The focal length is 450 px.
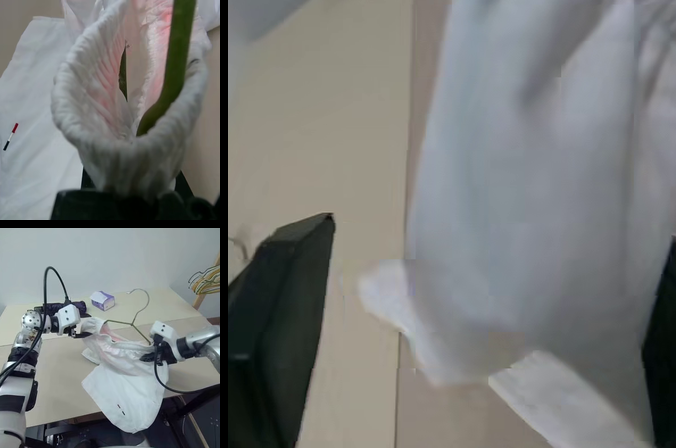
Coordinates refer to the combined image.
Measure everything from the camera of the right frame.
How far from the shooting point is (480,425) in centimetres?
23.3

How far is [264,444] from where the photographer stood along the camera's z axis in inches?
2.63

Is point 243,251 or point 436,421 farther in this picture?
point 243,251

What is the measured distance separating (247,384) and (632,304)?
0.06 meters

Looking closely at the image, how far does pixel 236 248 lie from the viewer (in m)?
0.45

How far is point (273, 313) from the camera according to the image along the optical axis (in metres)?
0.06

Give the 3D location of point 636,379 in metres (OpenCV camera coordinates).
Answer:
(0.030, 0.025, 0.075)

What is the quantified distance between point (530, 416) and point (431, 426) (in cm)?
7.8

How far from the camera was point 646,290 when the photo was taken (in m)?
0.07

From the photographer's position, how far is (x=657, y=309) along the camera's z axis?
74 mm

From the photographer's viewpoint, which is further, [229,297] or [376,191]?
[376,191]

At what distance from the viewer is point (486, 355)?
0.07 m

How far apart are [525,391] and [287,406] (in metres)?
0.14

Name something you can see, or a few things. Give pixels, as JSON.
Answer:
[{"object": "shorts", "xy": [540, 158]}]

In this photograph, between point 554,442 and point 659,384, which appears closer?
point 659,384

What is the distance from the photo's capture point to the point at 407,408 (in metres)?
0.26

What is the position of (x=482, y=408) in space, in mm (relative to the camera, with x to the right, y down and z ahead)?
(15, 97, 237)

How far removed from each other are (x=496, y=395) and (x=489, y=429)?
0.055 feet
